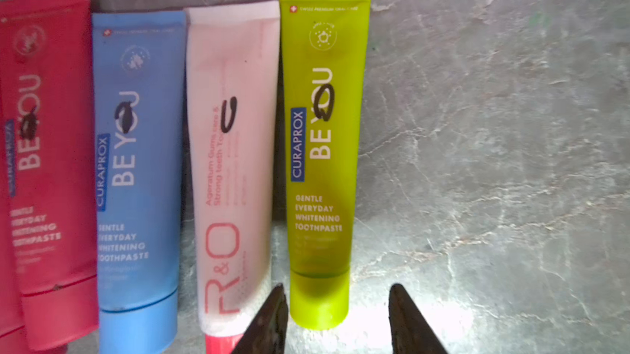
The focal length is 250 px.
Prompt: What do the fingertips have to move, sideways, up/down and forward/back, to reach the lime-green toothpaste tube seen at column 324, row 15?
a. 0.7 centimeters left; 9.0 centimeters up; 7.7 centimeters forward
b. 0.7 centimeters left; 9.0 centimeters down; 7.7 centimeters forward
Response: a

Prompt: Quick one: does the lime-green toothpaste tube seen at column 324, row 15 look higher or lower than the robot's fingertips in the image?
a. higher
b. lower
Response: a

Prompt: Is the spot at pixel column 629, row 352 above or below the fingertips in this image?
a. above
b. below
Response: b

